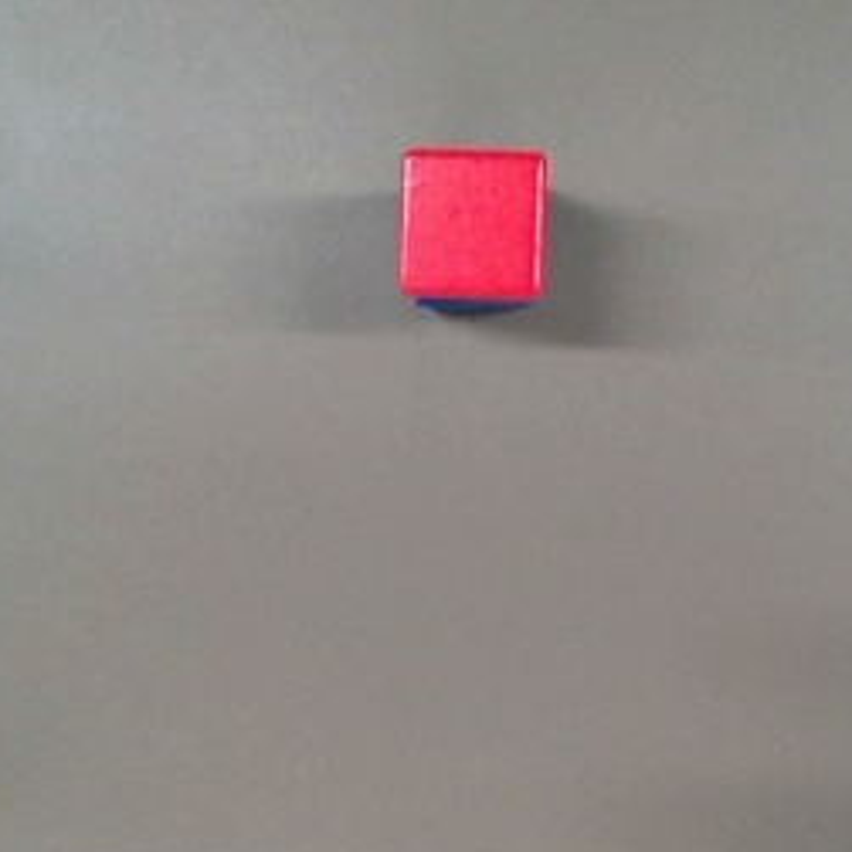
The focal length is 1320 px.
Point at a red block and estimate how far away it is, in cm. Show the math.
Position in the image: (476, 229)
Edge pixels: (473, 147), (473, 307)
Apparent span = 307 − 147 = 160 px
Actual span ≈ 5.4 cm
Depth = focal length × actual span ÷ apparent span = 1320 × 5.4 ÷ 160 = 44.6 cm
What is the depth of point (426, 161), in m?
0.45
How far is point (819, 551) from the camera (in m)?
0.56
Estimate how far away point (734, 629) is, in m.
0.57
